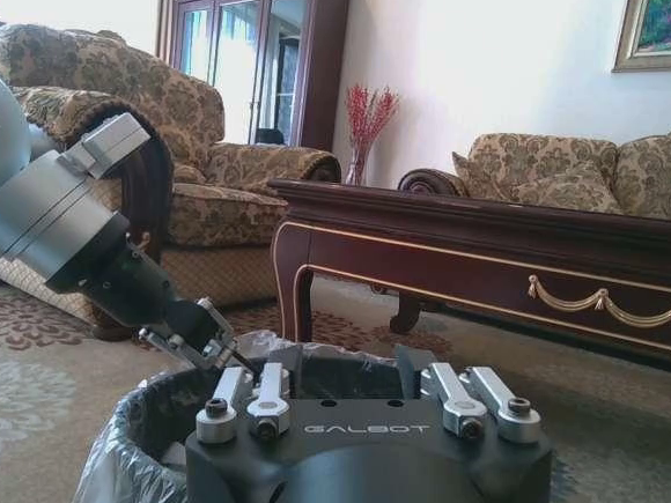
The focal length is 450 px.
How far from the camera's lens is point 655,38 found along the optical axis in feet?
7.922

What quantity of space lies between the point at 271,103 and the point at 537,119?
185.9 cm

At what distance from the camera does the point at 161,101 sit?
6.306 feet

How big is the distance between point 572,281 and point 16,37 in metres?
1.789

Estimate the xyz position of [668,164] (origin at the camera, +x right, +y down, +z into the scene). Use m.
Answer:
(1.585, -0.414, 2.166)

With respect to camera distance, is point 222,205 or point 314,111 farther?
point 314,111

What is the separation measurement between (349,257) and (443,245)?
8.72 inches

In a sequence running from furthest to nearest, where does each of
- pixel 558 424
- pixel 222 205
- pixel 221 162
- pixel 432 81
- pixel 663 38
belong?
pixel 432 81 > pixel 663 38 > pixel 221 162 > pixel 222 205 > pixel 558 424

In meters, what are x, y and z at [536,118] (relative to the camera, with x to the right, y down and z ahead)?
(1.212, -0.805, 2.748)

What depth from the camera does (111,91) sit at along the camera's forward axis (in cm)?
173.0

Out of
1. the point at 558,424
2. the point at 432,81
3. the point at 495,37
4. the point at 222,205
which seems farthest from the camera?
the point at 432,81

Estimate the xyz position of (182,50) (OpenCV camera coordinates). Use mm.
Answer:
(-1290, -1696, 3791)

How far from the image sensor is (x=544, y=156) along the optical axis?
7.993 feet

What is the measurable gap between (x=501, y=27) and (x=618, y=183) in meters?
1.256

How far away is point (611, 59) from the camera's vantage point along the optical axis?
8.292 ft

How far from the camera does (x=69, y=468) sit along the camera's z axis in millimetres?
715

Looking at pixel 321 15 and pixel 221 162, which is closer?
pixel 221 162

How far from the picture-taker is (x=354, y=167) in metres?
3.209

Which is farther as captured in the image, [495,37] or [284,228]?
[495,37]

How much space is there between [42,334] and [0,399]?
38.7cm

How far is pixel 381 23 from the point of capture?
3275mm

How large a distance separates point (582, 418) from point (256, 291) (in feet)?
3.786

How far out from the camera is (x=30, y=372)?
1021mm
